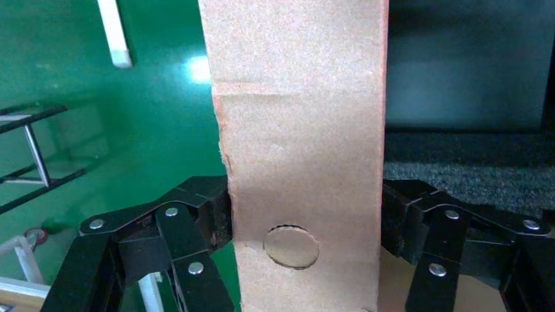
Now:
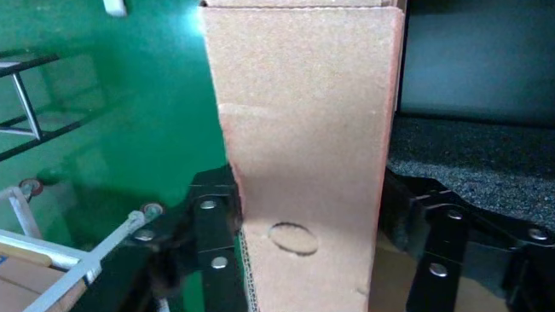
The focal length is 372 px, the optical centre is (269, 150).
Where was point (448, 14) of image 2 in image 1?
[412, 46]
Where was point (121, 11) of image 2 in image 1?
[127, 63]
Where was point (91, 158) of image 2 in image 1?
[96, 204]
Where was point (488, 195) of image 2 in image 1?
[457, 185]
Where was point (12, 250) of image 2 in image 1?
[19, 297]
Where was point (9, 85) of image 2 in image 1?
[20, 137]
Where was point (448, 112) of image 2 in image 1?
[423, 126]
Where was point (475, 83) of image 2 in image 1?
[441, 100]
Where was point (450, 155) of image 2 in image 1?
[424, 156]
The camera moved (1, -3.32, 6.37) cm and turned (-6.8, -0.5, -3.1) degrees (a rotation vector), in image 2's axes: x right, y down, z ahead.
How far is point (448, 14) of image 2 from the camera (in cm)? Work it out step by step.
Same point in image 1: (412, 46)
Lens distortion: small
Without the rotation = (412, 46) rotated by (6.8, 0.5, 3.1) degrees = (429, 5)
Disparity in x = 429 - 448 = -19 px
Pixels from centre = 429 - 269 = 160 px
Depth = (focal length × move right - pixels from centre × move ahead) / disparity = (372 × 1 - 160 × 6.37) / (-19) = (372 - 1019.2) / (-19) = -647.2 / (-19) = 34.1 cm
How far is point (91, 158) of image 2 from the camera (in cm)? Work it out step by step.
Same point in image 1: (96, 204)
Lens distortion: small
Without the rotation = (96, 204) rotated by (6.8, 0.5, 3.1) degrees = (100, 150)
Disparity in x = 100 - 91 = 9 px, too small to triangulate
Estimated depth ≈ 164.6 cm
